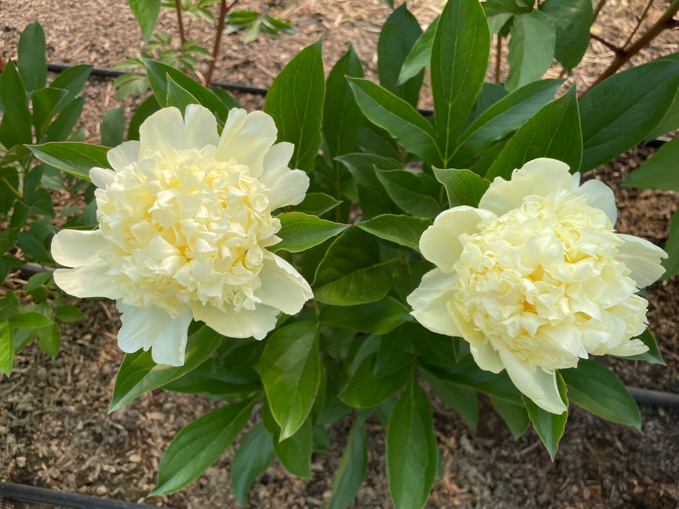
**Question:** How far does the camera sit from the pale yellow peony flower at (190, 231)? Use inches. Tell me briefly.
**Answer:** That's 12.7 inches.

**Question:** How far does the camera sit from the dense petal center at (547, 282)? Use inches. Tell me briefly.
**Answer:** That's 13.0 inches.

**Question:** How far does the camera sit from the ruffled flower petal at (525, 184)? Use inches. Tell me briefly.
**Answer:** That's 13.9 inches.

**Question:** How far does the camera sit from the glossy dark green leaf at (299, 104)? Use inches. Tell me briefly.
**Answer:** That's 16.9 inches.

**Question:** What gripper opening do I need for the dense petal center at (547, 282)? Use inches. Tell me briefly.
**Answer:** Probably around 4.2 inches.

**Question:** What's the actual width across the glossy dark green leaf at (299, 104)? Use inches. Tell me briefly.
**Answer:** The glossy dark green leaf at (299, 104): about 1.6 inches.

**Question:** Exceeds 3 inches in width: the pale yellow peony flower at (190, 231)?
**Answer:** yes

